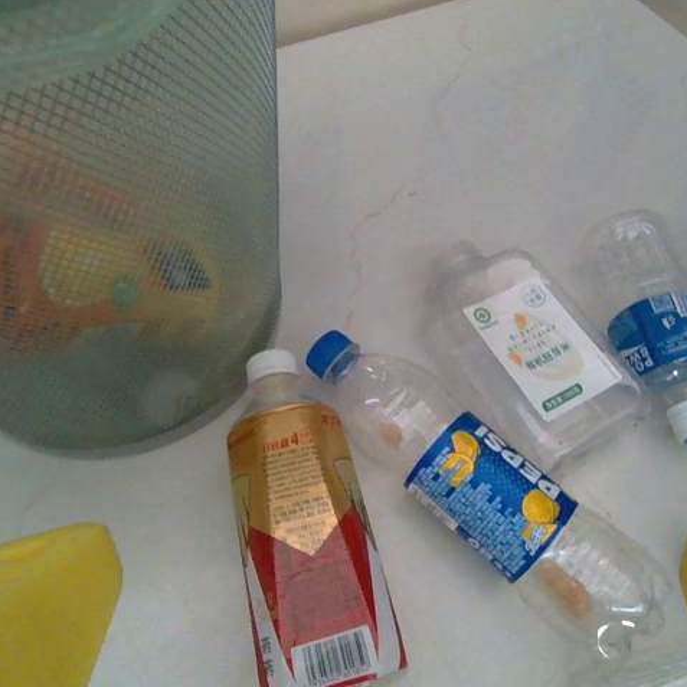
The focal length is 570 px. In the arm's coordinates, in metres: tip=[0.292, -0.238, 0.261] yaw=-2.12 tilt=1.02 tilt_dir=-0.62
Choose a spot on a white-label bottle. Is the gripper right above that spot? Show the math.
White-label bottle: at (542, 349)
Going straight down, the gripper lands at: (358, 642)
Error right in the image ≈ 0.108 m
Error up in the image ≈ 0.159 m
Image right, in the arm's axes = (cos(yaw), sin(yaw)) = (cos(-2.12), sin(-2.12)) = (-0.522, -0.853)
Image up, in the arm's axes = (-sin(yaw), cos(yaw)) = (0.853, -0.522)
Move = error right × image right + error up × image up = 0.108 × (-0.522, -0.853) + 0.159 × (0.853, -0.522) = (0.079, -0.175) m
Goal = tip + move = (0.292, -0.238) + (0.079, -0.175) = (0.371, -0.413) m
Distance to move = √(0.079² + (-0.175)²) = 0.192 m
Lined up (within 0.02 m)? 0.192 ≥ 0.02, so no
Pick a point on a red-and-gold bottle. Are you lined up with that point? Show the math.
Red-and-gold bottle: at (307, 549)
Going straight down, the gripper lands at: (358, 642)
Error right in the image ≈ -0.025 m
Error up in the image ≈ 0.039 m
Image right, in the arm's axes = (cos(yaw), sin(yaw)) = (cos(-2.12), sin(-2.12)) = (-0.522, -0.853)
Image up, in the arm's axes = (-sin(yaw), cos(yaw)) = (0.853, -0.522)
Move = error right × image right + error up × image up = -0.025 × (-0.522, -0.853) + 0.039 × (0.853, -0.522) = (0.046, 0.001) m
Goal = tip + move = (0.292, -0.238) + (0.046, 0.001) = (0.338, -0.237) m
Distance to move = √(0.046² + 0.001²) = 0.046 m
Lined up (within 0.02 m)? 0.046 ≥ 0.02, so no
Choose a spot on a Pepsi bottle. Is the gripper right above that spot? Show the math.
Pepsi bottle: at (491, 493)
Going straight down, the gripper lands at: (358, 642)
Error right in the image ≈ 0.066 m
Error up in the image ≈ 0.068 m
Image right, in the arm's axes = (cos(yaw), sin(yaw)) = (cos(-2.12), sin(-2.12)) = (-0.522, -0.853)
Image up, in the arm's axes = (-sin(yaw), cos(yaw)) = (0.853, -0.522)
Move = error right × image right + error up × image up = 0.066 × (-0.522, -0.853) + 0.068 × (0.853, -0.522) = (0.024, -0.092) m
Goal = tip + move = (0.292, -0.238) + (0.024, -0.092) = (0.316, -0.330) m
Distance to move = √(0.024² + (-0.092)²) = 0.095 m
Lined up (within 0.02 m)? 0.095 ≥ 0.02, so no
